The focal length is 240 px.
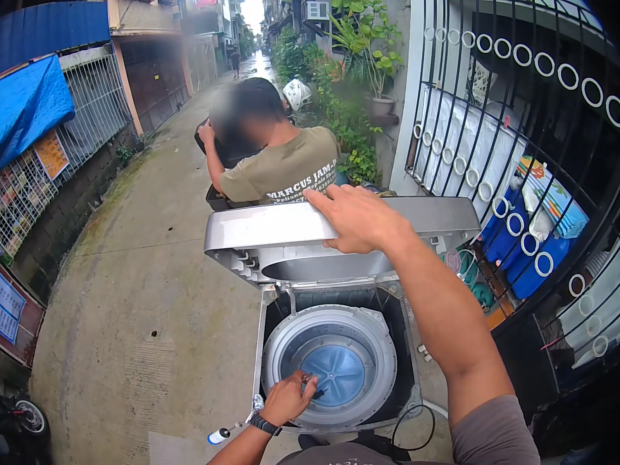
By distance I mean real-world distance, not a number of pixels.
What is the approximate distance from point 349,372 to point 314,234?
98.2 centimetres

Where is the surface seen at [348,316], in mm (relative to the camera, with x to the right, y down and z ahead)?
(142, 305, 825)

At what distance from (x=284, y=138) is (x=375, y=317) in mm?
682

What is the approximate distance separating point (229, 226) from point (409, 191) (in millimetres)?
1601

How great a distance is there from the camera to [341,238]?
0.34 m

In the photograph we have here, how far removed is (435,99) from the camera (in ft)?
3.26

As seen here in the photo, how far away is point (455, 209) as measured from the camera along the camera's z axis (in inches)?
33.42

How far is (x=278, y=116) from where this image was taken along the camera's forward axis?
25.79 inches

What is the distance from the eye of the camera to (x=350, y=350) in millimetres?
1107

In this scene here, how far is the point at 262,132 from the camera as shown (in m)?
0.69

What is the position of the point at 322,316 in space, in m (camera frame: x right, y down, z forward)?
(0.047, 0.305, 0.841)

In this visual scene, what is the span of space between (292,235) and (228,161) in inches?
41.60

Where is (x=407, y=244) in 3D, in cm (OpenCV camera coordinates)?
(12.1, 1.4, 28.0)

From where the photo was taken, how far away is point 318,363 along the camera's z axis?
1.09 m

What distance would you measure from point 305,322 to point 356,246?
597 mm

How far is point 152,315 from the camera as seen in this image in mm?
1542

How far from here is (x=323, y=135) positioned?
0.76 meters
